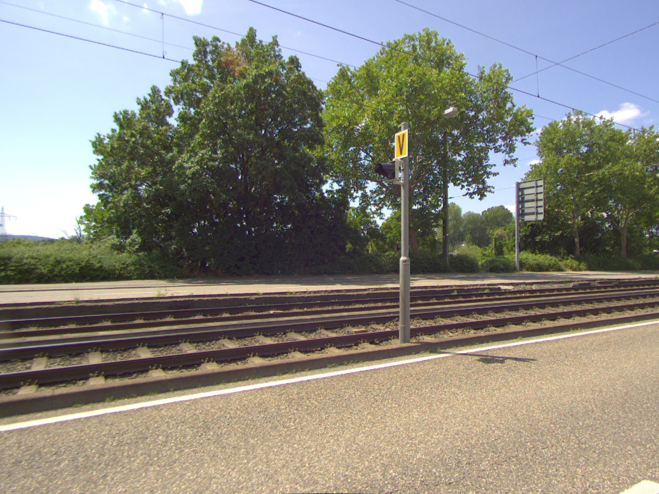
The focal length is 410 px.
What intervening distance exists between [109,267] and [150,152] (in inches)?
218

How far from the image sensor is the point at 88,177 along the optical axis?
78.8 ft

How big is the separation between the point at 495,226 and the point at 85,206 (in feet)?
133

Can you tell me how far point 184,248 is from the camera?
2160cm

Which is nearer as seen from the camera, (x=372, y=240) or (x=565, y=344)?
(x=565, y=344)

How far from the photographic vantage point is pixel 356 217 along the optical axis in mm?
39110

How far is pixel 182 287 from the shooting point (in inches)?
644

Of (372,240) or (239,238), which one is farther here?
(372,240)

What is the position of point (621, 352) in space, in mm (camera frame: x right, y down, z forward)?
(4696, 1627, 6497)

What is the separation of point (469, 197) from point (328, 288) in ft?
53.0

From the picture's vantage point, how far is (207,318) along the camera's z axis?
33.1 feet

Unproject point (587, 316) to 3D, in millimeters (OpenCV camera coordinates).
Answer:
(6531, 1694, 10224)

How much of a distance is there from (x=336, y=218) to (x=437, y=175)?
8.94m

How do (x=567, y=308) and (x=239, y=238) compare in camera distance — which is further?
(x=239, y=238)

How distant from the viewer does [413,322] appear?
9218 mm

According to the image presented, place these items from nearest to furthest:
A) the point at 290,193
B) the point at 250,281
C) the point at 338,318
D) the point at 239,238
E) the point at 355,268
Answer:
the point at 338,318, the point at 250,281, the point at 290,193, the point at 239,238, the point at 355,268

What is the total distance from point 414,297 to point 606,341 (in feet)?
22.6

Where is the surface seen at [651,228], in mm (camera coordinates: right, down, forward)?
(44923, -2441, 56500)

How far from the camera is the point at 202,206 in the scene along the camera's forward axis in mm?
21915

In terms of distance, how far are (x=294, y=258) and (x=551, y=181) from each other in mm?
33198

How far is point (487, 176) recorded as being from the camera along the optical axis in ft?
89.2

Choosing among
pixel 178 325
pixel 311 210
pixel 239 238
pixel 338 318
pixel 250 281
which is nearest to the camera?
pixel 178 325

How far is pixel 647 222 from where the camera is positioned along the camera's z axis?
56.4m
